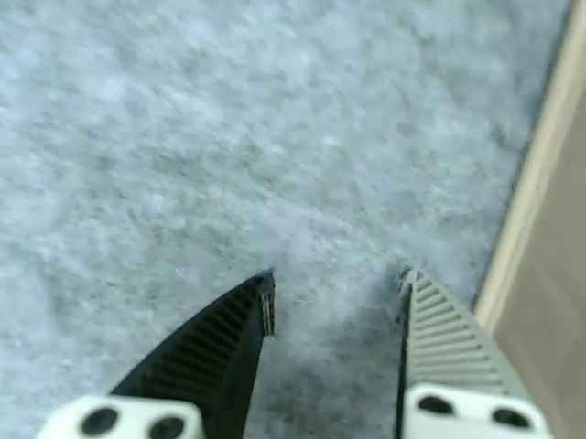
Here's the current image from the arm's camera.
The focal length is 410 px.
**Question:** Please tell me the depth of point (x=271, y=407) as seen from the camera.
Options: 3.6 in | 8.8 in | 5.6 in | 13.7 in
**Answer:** 5.6 in

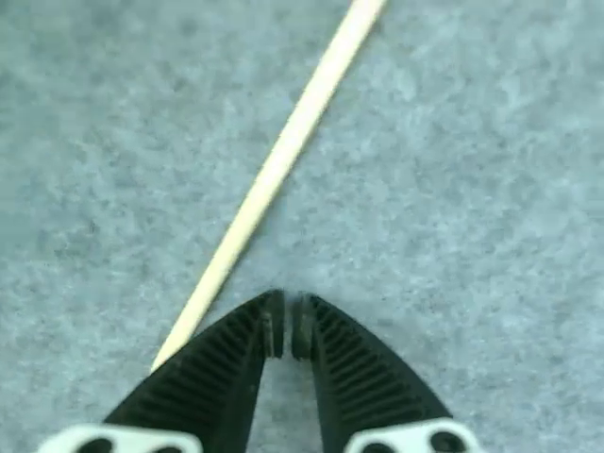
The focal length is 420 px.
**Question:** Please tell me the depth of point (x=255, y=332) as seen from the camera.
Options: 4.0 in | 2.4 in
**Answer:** 4.0 in

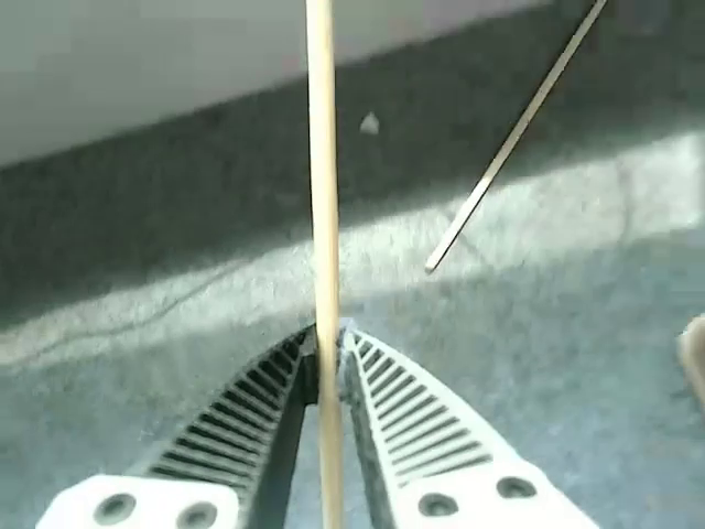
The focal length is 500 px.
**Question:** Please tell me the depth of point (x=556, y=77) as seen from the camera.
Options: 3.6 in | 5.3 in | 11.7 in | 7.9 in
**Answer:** 11.7 in

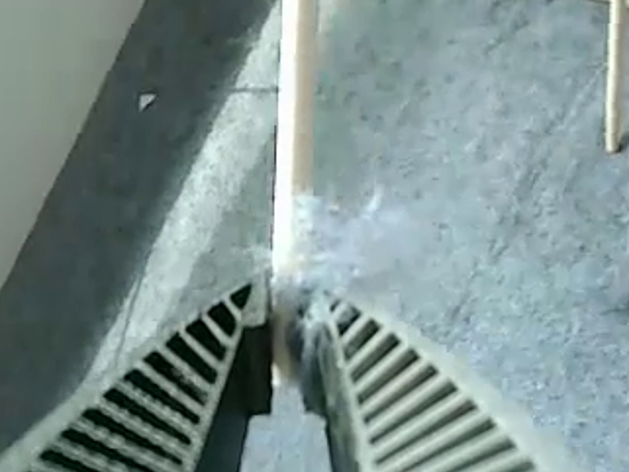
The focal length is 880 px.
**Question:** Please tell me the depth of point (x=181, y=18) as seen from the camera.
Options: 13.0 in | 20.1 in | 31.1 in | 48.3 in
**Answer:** 20.1 in

